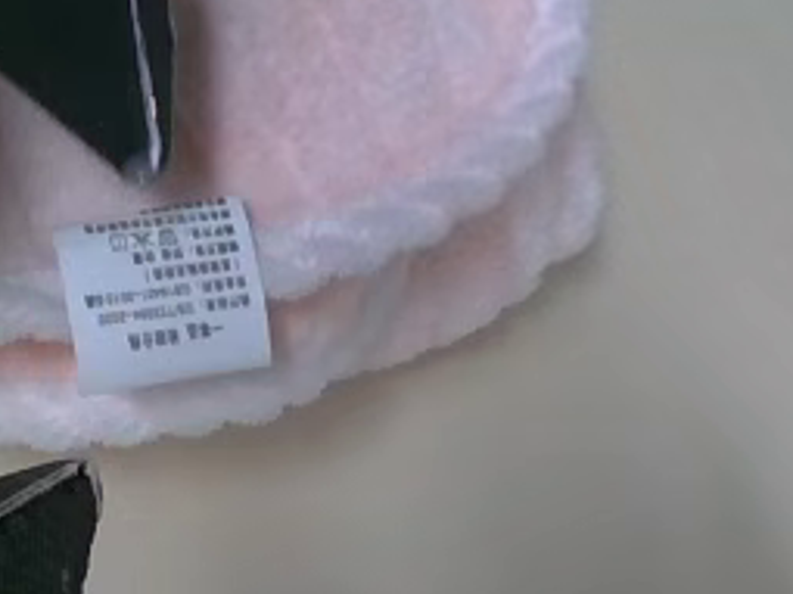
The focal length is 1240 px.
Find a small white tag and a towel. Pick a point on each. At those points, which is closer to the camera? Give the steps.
Small white tag: at (166, 303), depth ≈ 17.0 cm
Towel: at (340, 110), depth ≈ 20.6 cm
Depths: 17.0 < 20.6
Closer to the camera: small white tag
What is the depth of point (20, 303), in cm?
17.5
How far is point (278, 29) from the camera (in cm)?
20.8
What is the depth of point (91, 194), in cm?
19.6
